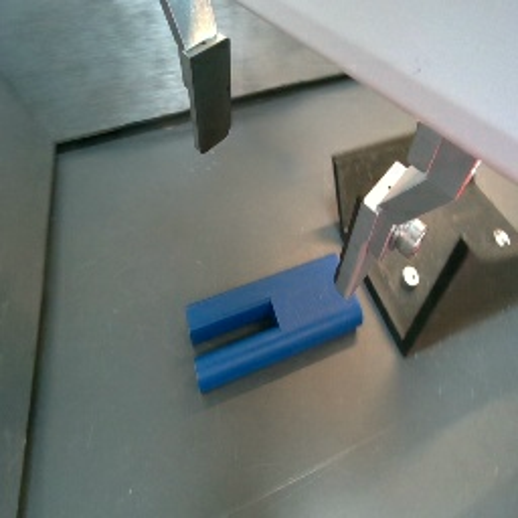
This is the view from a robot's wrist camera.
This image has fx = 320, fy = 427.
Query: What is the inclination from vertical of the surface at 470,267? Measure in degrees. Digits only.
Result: 0
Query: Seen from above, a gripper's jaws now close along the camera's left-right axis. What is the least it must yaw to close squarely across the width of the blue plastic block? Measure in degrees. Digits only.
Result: 70
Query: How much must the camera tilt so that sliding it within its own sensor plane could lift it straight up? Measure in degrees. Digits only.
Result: 51
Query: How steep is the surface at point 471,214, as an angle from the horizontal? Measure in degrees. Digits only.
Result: 0
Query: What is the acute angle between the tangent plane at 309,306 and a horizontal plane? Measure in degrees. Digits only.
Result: 0
